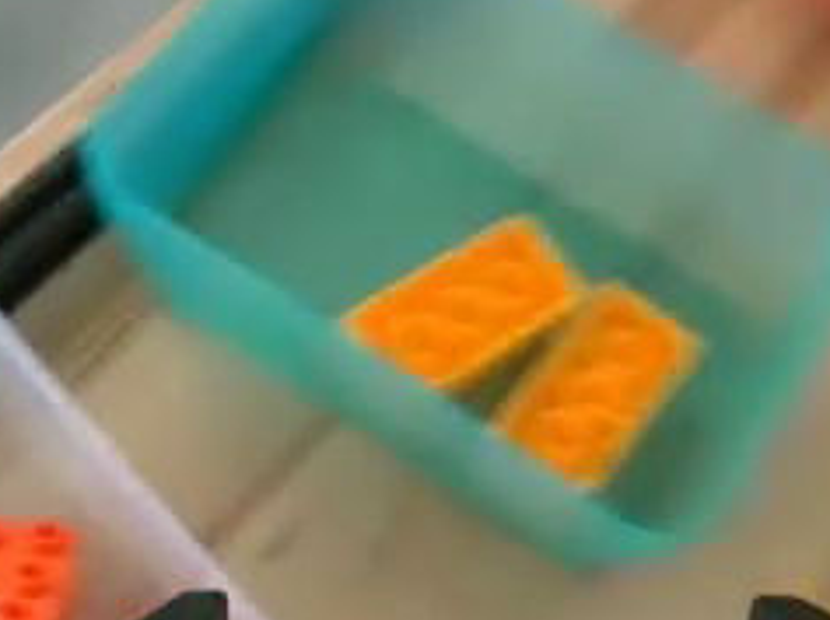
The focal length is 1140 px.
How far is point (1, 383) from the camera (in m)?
0.303
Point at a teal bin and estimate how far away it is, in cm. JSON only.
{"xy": [390, 96], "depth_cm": 37.7}
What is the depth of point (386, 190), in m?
0.365
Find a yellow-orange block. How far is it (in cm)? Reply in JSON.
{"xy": [485, 299], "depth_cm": 32.7}
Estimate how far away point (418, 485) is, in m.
0.331
